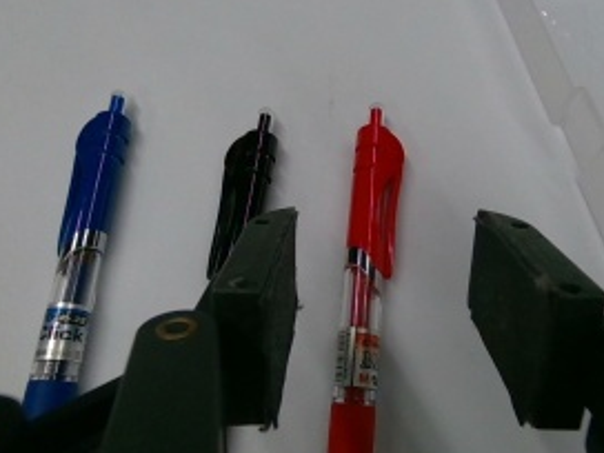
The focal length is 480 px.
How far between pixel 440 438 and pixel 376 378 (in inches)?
0.93

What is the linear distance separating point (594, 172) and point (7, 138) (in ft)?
0.669

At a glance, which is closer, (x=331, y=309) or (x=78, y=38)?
(x=331, y=309)

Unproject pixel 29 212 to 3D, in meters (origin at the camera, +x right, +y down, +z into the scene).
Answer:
(-0.089, -0.005, 0.165)

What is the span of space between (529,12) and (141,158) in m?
0.160

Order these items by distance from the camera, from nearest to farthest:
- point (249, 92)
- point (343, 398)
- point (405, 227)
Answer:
point (343, 398) < point (405, 227) < point (249, 92)

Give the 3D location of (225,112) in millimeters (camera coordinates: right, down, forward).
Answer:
(-27, -41, 175)

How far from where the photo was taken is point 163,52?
7.42 inches

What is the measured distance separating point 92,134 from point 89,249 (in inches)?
1.62

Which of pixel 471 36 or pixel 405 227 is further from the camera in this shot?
pixel 471 36

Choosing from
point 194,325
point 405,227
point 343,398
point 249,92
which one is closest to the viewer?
point 194,325

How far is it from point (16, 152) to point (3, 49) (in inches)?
1.98

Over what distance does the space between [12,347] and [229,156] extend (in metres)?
0.085

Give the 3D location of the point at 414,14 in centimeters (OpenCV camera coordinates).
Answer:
(4.5, -8.5, 18.8)

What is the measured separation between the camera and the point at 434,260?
14.8 cm

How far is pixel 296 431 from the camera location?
13.2 cm

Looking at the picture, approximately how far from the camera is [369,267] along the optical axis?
0.459 feet

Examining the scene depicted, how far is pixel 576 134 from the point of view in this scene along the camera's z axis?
0.161m

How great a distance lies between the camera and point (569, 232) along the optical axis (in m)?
0.148

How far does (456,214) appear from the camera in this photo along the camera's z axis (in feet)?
0.502

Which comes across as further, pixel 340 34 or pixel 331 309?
pixel 340 34

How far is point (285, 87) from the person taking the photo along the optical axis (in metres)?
0.178

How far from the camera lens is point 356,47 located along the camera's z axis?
7.20 inches
